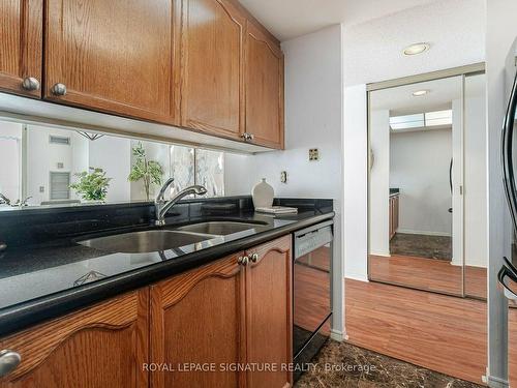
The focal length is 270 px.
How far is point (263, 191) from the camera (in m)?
1.971
